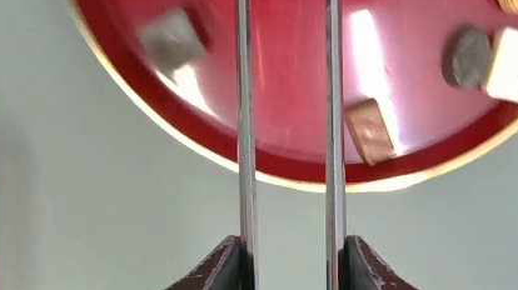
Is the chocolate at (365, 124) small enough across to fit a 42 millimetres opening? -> yep
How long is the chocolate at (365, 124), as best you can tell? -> 37 millimetres
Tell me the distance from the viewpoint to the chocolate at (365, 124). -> 281 millimetres
